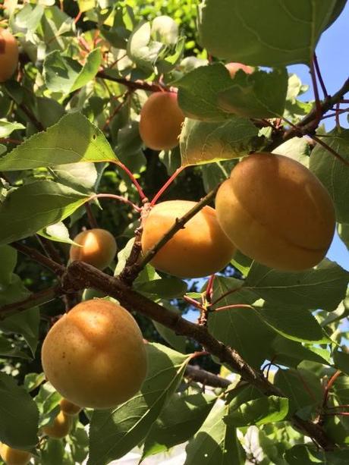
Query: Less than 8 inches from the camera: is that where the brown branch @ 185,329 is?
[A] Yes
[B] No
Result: [B]
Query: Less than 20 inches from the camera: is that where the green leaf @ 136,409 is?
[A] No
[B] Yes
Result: [B]
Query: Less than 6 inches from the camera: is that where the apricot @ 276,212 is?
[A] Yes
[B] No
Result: [B]
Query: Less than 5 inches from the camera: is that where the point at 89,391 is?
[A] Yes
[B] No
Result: [B]
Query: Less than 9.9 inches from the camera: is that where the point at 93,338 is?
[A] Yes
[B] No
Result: [B]
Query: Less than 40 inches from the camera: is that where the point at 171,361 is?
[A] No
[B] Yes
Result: [B]
